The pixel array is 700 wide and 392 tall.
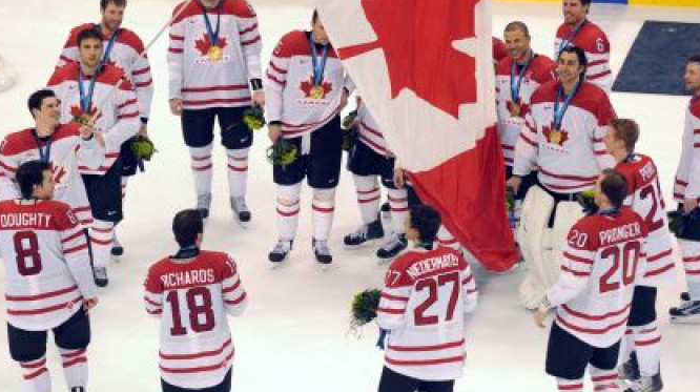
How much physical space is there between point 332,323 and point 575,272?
146 inches

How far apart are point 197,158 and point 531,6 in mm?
10929

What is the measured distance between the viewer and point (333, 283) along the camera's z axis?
61.4ft

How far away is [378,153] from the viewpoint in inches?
757

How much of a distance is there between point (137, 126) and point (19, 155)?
203cm

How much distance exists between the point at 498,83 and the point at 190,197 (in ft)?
12.2

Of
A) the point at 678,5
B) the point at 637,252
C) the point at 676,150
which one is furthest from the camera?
the point at 678,5

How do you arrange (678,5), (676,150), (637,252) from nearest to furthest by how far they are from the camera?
1. (637,252)
2. (676,150)
3. (678,5)

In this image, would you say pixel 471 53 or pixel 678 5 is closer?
pixel 471 53

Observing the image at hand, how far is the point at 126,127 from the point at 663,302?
3114mm

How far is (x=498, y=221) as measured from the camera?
18061 mm

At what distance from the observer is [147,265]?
19.1 m

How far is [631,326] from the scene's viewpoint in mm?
15434

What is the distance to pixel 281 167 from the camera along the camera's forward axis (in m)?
19.1

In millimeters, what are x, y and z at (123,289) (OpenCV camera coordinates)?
(-1259, 520, 18377)

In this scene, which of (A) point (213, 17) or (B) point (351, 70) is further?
(A) point (213, 17)

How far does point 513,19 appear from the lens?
29.7 metres

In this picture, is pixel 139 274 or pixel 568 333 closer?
pixel 568 333

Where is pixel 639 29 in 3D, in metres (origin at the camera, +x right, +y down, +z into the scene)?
(2.58, -1.48, 29.43)

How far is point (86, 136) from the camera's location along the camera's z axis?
17.0 m

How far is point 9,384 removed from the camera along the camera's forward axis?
1608 centimetres

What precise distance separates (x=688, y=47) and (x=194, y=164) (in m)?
8.83

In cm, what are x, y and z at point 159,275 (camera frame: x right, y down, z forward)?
(-77, 32, 1342)
